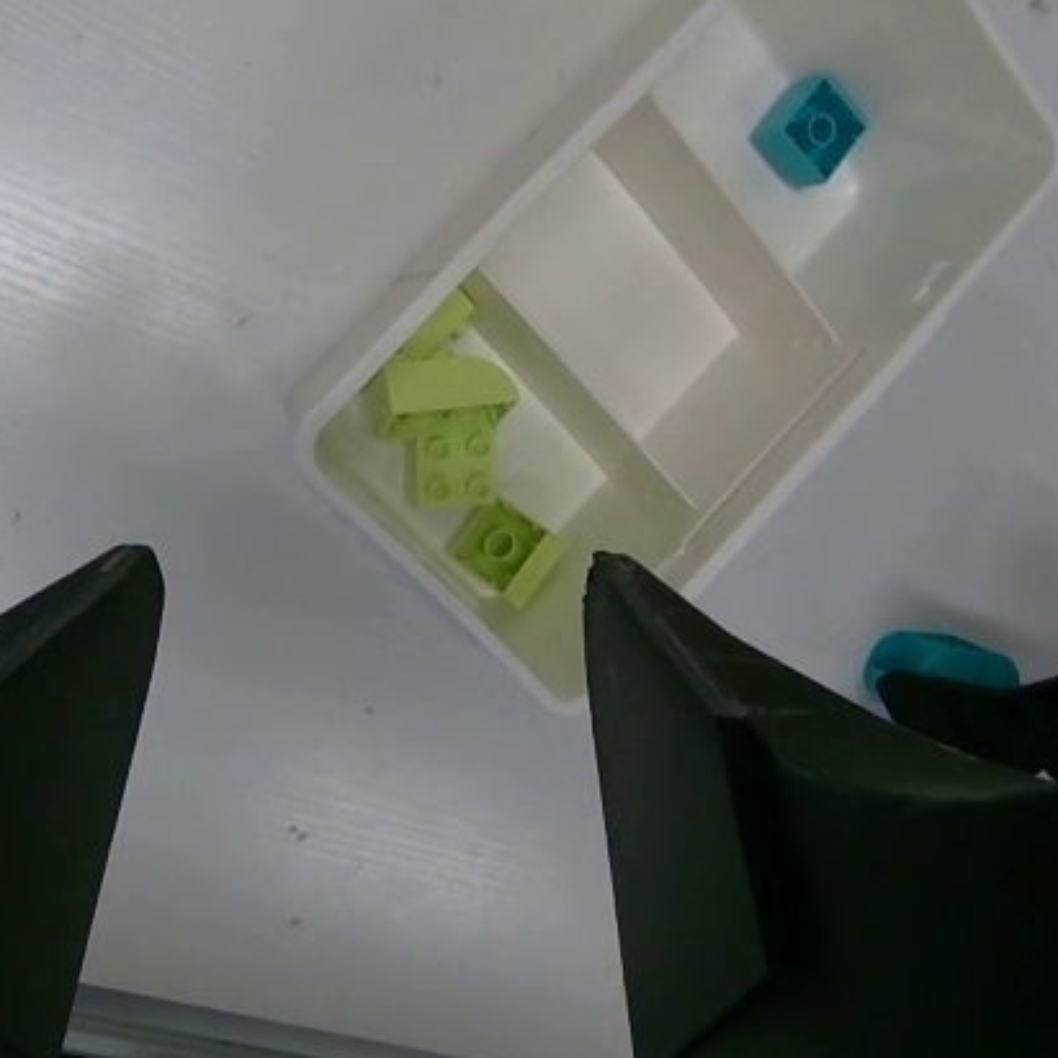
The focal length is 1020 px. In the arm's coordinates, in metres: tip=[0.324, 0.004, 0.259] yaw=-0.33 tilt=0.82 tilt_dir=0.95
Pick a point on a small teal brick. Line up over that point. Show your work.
Small teal brick: pixel (812, 127)
Spot straight below the gripper: (192, 436)
Gap right in the image ≈ 0.254 m
Gap up in the image ≈ 0.127 m
Image right, in the arm's axes = (cos(yaw), sin(yaw)) = (cos(-0.33), sin(-0.33)) = (0.946, -0.324)
Image up, in the arm's axes = (-sin(yaw), cos(yaw)) = (0.324, 0.946)
Move = gap right × image right + gap up × image up = 0.254 × (0.946, -0.324) + 0.127 × (0.324, 0.946) = (0.281, 0.038) m
New position = tip + move = (0.324, 0.004) + (0.281, 0.038) = (0.605, 0.042) m
Length of the move = √(0.281² + 0.038²) = 0.284 m
Lined up to begin with (within 0.02 m)? 0.284 ≥ 0.02, so no
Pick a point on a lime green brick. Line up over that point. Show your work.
Lime green brick: pixel (503, 547)
Spot straight below the gripper: (192, 436)
Gap right in the image ≈ 0.119 m
Gap up in the image ≈ -0.044 m
Image right, in the arm's axes = (cos(yaw), sin(yaw)) = (cos(-0.33), sin(-0.33)) = (0.946, -0.324)
Image up, in the arm's axes = (-sin(yaw), cos(yaw)) = (0.324, 0.946)
Move = gap right × image right + gap up × image up = 0.119 × (0.946, -0.324) + (-0.044) × (0.324, 0.946) = (0.098, -0.080) m
New position = tip + move = (0.324, 0.004) + (0.098, -0.080) = (0.422, -0.076) m
Length of the move = √(0.098² + (-0.080)²) = 0.127 m
Lined up to begin with (within 0.02 m)? 0.127 ≥ 0.02, so no
